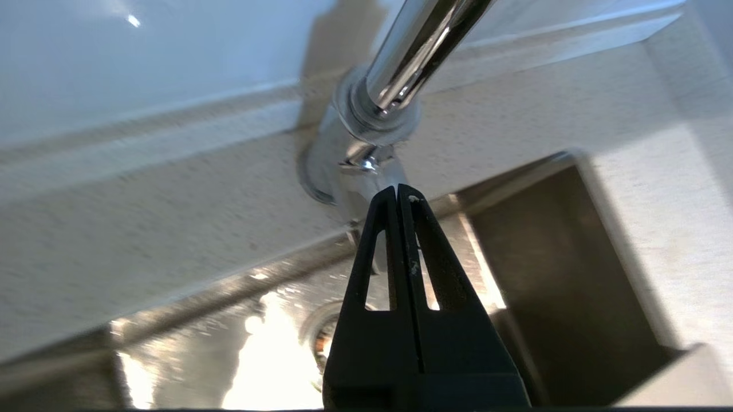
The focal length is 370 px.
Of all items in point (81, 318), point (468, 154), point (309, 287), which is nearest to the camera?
point (81, 318)

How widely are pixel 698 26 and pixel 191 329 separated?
0.689 meters

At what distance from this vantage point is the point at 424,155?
341 mm

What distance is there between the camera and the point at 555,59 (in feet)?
1.444

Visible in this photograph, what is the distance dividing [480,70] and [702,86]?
0.275 meters

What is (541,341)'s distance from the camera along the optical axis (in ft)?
1.632

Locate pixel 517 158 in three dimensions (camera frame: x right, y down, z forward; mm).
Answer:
(148, -51, 366)

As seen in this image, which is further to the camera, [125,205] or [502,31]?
[502,31]

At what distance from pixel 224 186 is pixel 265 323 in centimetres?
23.9

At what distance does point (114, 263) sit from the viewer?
25.7 centimetres

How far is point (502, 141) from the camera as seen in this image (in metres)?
0.371

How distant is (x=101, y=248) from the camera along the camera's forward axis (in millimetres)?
260

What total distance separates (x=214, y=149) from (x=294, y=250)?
11.2 cm

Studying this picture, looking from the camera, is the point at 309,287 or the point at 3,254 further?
the point at 309,287

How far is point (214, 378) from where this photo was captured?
1.450ft

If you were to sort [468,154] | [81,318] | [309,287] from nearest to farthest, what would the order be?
[81,318] < [468,154] < [309,287]

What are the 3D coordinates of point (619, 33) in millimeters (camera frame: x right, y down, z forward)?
(309, -218, 453)

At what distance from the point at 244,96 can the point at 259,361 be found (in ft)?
1.058

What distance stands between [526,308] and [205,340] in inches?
16.58

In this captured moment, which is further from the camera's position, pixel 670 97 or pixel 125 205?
pixel 670 97

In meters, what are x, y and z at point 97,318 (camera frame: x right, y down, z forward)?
(-0.176, 0.070, 0.239)

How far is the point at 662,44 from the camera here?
1.484ft

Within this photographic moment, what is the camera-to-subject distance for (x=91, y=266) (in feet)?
0.831
